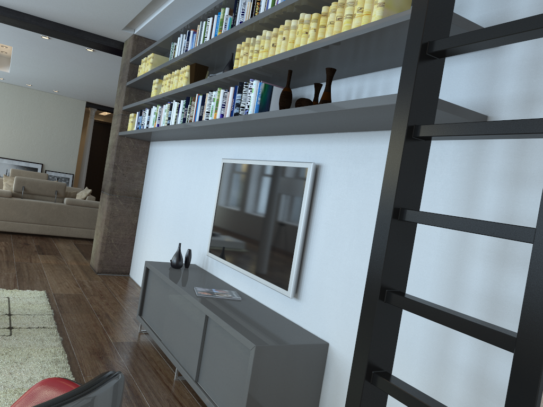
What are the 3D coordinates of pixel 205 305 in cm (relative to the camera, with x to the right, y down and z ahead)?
(-40, 62, 286)

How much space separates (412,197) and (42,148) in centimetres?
1265

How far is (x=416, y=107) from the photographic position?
4.93 ft

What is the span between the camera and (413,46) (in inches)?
59.6

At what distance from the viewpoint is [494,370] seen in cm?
170

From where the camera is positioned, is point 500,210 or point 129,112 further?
point 129,112

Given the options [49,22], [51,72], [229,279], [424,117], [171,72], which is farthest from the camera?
[51,72]

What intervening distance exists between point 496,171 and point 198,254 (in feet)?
9.43

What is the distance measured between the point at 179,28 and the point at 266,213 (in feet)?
6.86

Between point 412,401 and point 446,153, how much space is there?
1.07 metres

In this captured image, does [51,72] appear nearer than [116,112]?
No

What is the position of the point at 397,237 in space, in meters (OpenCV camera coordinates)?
(0.41, 0.11, 1.52)

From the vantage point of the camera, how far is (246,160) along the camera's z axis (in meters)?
3.46

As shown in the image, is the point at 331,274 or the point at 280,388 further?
the point at 331,274

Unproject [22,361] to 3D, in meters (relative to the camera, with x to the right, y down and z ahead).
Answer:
(-1.60, 1.02, 3.02)

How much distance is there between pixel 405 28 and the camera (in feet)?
6.01

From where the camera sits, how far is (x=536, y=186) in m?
1.65

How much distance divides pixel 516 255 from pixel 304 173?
1.36 metres

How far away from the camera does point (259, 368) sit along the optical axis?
90.5 inches

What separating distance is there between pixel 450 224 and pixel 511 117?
0.70 meters

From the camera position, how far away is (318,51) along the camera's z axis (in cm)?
228

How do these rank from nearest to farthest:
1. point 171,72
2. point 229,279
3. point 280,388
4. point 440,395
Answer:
point 440,395
point 280,388
point 229,279
point 171,72

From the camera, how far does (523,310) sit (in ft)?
3.61
